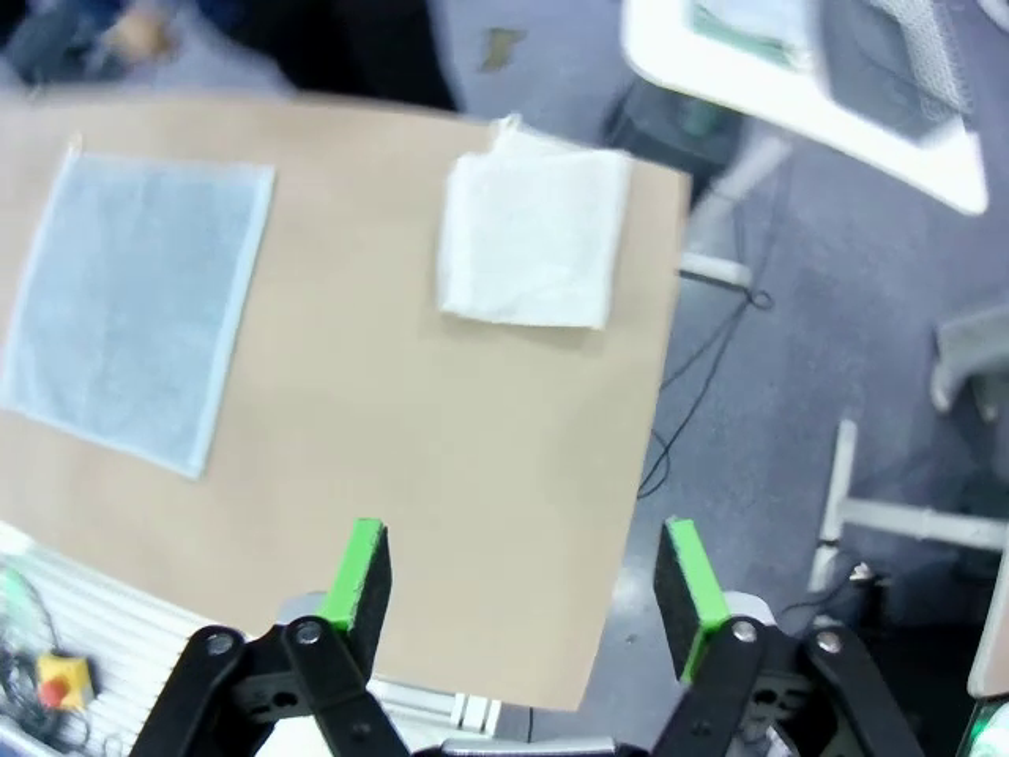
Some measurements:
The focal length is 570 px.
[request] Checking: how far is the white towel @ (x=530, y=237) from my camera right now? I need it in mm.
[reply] ~555 millimetres.
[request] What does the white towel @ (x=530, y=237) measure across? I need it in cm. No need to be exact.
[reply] ~18 centimetres.
